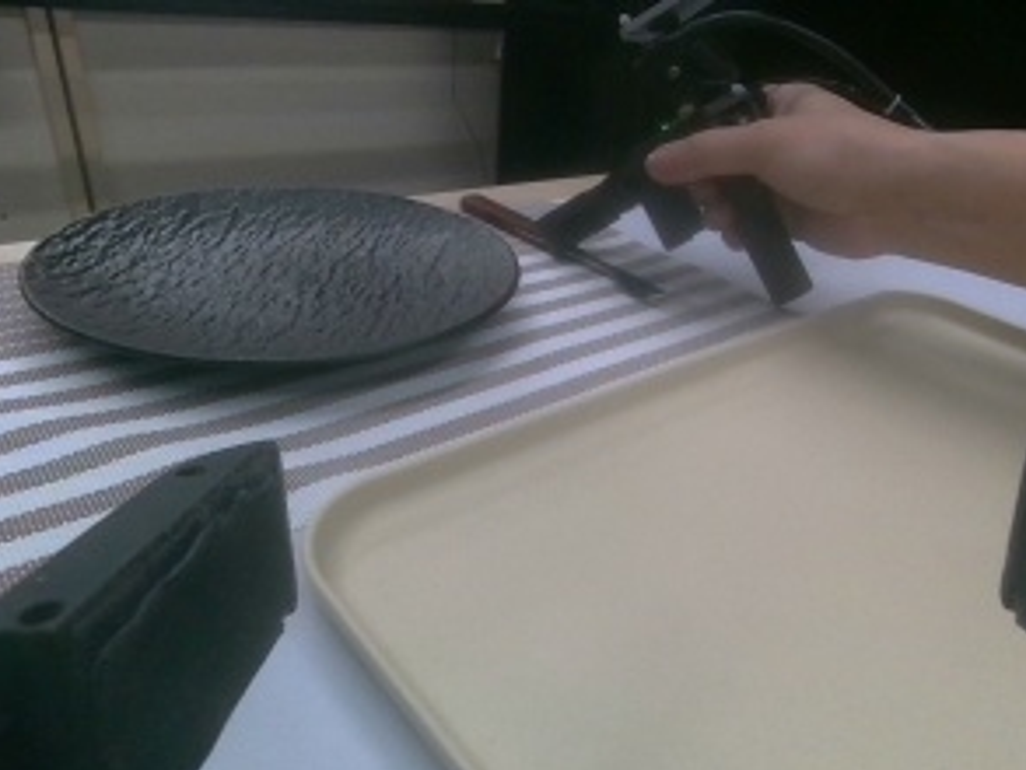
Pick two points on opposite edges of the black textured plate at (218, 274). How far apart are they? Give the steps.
Physical span ≈ 20.2 cm
Edge pixels: (22, 276), (516, 276)
Span in the image = 516 - 22 = 494 px
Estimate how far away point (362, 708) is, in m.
0.179
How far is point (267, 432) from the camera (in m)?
0.267
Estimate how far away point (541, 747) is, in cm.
17.4
